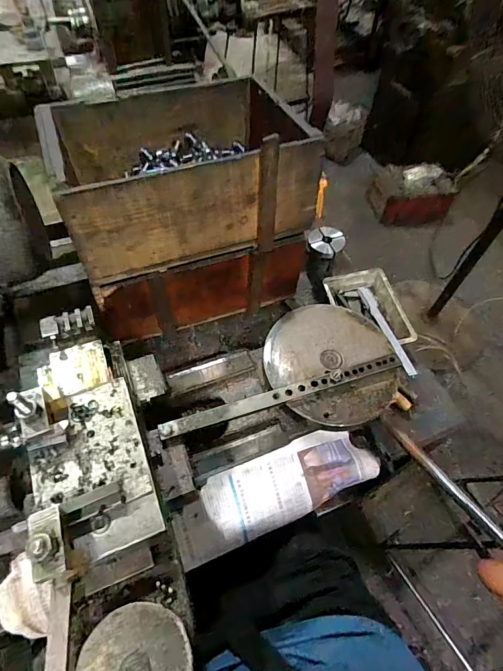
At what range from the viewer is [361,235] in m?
2.11

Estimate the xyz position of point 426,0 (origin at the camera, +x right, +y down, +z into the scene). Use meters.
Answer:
(0.779, -1.493, 1.732)

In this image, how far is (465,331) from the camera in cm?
157.5

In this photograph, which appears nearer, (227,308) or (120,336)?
(120,336)

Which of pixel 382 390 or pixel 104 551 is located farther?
pixel 382 390

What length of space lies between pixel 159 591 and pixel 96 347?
0.30 meters

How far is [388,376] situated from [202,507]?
31.5 centimetres

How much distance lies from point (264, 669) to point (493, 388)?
4.784 feet

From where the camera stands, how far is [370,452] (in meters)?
0.61

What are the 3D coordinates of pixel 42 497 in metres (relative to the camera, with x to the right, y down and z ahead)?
(-0.206, 0.159, 0.383)

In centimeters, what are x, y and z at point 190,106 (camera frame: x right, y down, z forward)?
(-9.9, -37.3, 63.3)

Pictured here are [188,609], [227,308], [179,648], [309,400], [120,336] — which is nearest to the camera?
[179,648]

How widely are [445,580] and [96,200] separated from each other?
1.30m

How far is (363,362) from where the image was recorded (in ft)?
1.76

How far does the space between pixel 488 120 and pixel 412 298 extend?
37.36 inches

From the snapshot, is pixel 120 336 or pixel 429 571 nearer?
pixel 120 336

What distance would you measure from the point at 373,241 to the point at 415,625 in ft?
5.38

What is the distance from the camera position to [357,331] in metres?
0.58

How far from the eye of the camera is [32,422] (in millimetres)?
389

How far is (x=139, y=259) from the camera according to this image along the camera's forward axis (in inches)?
21.38

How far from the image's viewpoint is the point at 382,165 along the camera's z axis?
2290 mm

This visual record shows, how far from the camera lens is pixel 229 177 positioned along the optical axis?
50.6 cm

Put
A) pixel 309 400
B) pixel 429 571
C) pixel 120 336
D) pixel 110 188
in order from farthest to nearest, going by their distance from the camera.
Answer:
pixel 429 571
pixel 120 336
pixel 309 400
pixel 110 188
